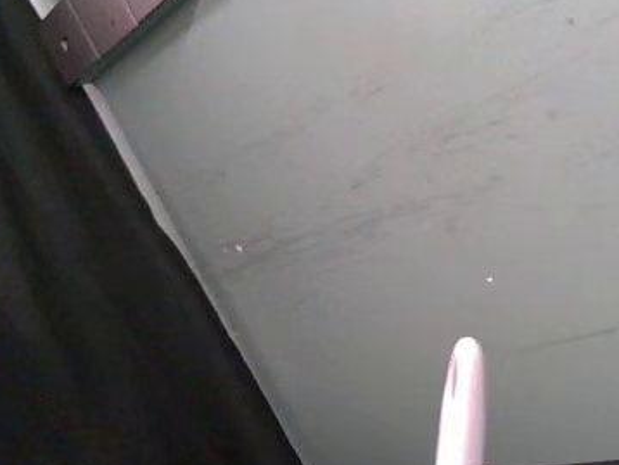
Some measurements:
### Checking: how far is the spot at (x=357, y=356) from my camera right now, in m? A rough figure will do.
0.88 m

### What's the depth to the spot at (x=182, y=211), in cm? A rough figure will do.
96 cm

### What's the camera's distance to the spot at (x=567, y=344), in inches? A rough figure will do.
28 in

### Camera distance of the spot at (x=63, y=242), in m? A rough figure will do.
0.92 m

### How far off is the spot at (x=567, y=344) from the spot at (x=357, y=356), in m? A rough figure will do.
0.28 m

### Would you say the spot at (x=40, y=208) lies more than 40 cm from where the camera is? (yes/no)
yes

